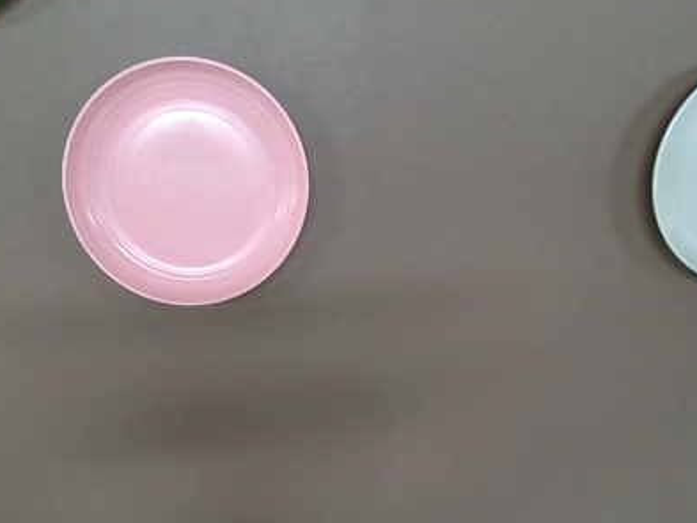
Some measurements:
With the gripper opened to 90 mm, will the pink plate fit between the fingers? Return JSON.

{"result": false}

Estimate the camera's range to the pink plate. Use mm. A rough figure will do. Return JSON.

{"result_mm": 568}

